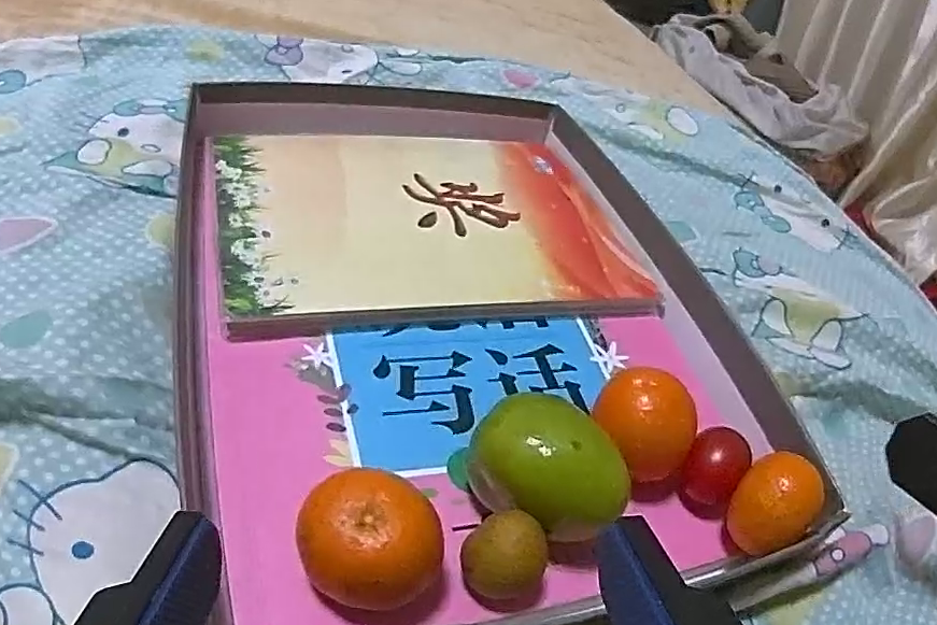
Q: If you stuck a marker halfway between the cherry tomato at [714, 467] and the green fruit at [551, 469], which side of the marker would the cherry tomato at [714, 467] be on, left or right?
A: right
Q: If the image's left-right axis were kept as is, which side of the small brown fruit at [505, 554] would the cherry tomato at [714, 467] be on: right or left?
A: right
